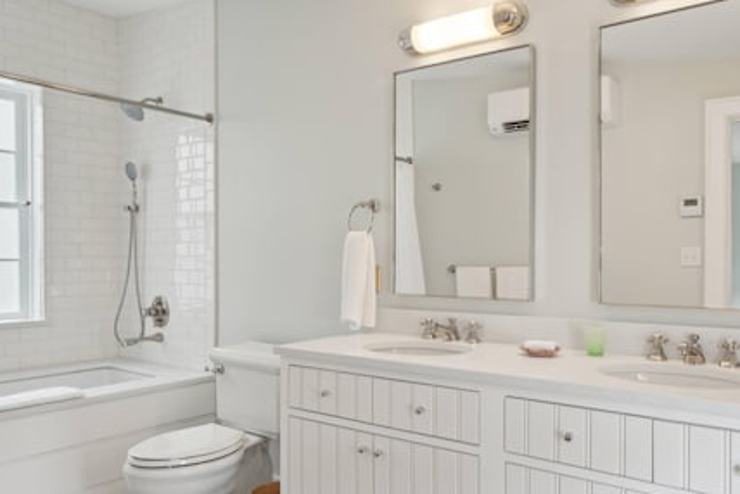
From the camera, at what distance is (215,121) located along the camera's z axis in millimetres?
3376

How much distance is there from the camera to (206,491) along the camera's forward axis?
246 centimetres

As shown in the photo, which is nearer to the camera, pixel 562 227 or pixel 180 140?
pixel 562 227

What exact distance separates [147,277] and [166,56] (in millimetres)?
1253

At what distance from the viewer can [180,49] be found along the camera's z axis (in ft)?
11.7

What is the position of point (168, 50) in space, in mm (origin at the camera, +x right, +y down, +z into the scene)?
(-1112, -1086, 3613)

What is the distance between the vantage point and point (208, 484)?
8.03 feet

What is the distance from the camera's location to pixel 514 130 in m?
2.33

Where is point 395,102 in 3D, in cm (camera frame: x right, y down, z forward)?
(11, -60, 266)

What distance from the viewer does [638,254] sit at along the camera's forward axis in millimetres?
2046

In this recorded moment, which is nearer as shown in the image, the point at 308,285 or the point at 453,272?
the point at 453,272

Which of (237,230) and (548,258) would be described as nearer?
(548,258)

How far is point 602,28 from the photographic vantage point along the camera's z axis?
213cm

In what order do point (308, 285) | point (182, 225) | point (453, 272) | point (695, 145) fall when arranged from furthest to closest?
1. point (182, 225)
2. point (308, 285)
3. point (453, 272)
4. point (695, 145)

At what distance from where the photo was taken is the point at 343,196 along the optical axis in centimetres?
284

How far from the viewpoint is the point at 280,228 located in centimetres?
307

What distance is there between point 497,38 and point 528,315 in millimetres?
1053

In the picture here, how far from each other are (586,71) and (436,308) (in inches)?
41.5

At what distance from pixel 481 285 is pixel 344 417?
0.74m

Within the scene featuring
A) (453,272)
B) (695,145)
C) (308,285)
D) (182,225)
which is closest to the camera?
(695,145)

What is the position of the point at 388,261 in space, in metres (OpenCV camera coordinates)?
(0.08, 0.06, 2.68)

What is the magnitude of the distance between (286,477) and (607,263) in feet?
4.47

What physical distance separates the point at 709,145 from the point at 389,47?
4.43ft
